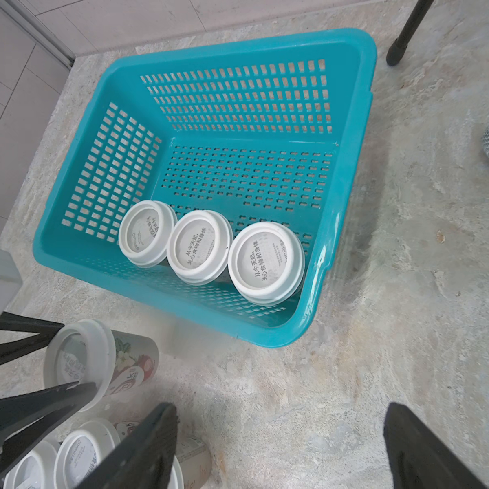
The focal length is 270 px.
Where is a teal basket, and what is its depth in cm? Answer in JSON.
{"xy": [225, 128], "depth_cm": 38.3}
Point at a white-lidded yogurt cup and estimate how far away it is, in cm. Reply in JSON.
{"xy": [201, 236], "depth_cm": 29.0}
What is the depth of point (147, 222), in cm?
31.3
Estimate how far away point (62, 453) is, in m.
0.273
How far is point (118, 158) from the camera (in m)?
0.379
